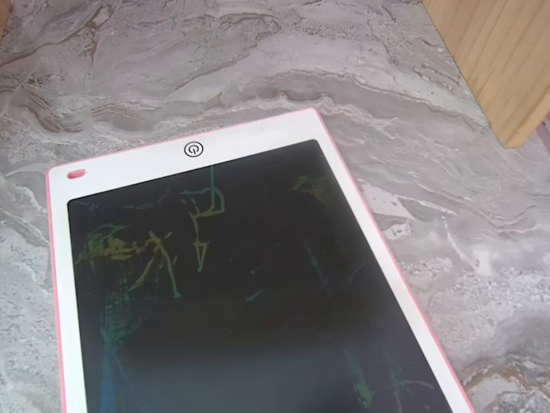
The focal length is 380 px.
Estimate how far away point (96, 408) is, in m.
0.182
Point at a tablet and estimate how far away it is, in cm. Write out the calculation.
Location: (261, 388)
Opposite edges: (61, 372), (438, 346)
Size in the image = sqrt((438 - 61)^2 + (372 - 346)^2) = 378 px
Actual size ≈ 19.5 cm
Depth = focal length * actual size / size in the image = 380 * 19.5 / 378 = 19.6 cm
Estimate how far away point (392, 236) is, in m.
0.241
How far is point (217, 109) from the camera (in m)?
0.285
